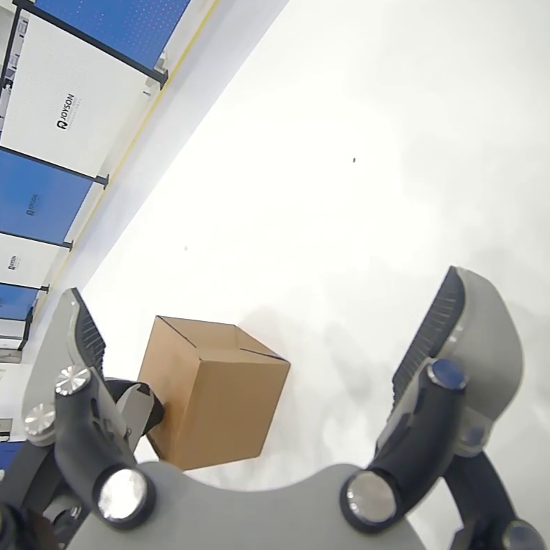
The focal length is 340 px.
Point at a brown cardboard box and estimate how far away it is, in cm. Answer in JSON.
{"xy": [216, 381], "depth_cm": 22.6}
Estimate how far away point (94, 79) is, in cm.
303.2
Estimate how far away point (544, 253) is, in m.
0.156
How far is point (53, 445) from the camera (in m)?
0.073
